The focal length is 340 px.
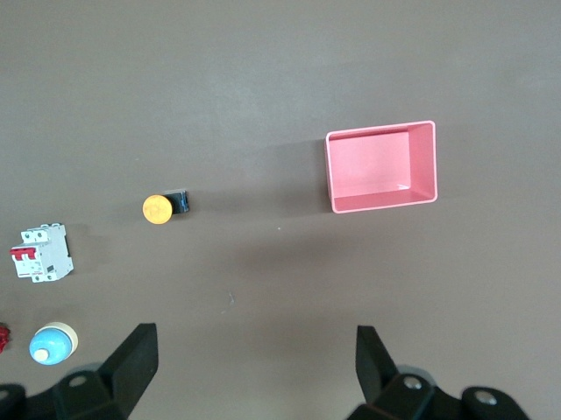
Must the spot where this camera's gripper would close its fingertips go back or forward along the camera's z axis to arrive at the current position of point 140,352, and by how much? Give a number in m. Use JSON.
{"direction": "back", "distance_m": 0.032}

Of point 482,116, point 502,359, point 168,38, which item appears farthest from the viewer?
point 502,359

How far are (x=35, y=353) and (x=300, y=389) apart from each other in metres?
0.424

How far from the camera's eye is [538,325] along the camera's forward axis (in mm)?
579

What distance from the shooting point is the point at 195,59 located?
18.92 inches

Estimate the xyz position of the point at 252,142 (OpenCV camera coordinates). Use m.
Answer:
(-0.044, -0.103, 0.505)

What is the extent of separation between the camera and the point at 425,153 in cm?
47.1

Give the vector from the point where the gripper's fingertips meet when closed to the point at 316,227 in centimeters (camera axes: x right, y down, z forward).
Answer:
(6.4, -3.4, 37.0)

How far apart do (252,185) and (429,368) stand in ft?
1.457

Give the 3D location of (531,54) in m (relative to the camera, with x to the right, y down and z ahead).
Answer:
(0.366, -0.231, 0.494)

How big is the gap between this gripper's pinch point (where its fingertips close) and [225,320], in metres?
0.422

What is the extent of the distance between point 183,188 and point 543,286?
0.613 m

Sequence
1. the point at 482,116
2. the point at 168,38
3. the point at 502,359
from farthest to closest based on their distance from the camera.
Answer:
1. the point at 502,359
2. the point at 482,116
3. the point at 168,38

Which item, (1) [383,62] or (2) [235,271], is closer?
(1) [383,62]

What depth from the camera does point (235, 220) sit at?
1.731ft

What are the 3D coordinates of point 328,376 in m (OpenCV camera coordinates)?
(0.079, 0.288, 0.586)

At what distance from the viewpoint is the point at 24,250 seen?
17.67 inches

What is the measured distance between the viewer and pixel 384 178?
522 mm

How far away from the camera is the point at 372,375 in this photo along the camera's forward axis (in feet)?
0.395

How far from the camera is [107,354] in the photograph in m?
0.565

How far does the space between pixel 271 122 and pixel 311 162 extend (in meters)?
0.084

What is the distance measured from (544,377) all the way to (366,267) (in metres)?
0.392

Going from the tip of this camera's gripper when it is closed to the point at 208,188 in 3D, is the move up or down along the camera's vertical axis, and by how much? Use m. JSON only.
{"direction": "up", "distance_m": 0.095}

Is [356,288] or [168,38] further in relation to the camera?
[356,288]

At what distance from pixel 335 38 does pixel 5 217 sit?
56.3 centimetres

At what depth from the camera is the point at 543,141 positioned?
0.519 meters

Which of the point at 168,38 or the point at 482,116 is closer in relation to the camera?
the point at 168,38
